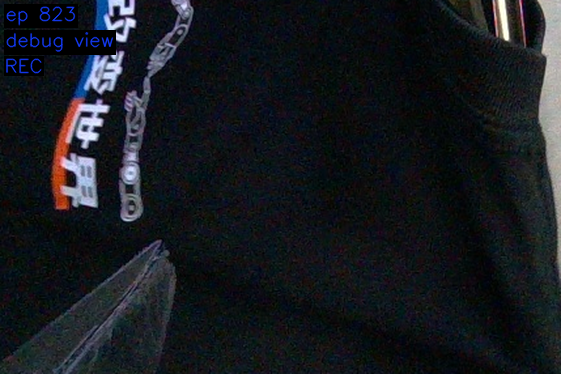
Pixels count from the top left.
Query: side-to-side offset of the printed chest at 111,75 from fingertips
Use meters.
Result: left: 0.139
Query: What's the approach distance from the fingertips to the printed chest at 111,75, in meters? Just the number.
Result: 0.205
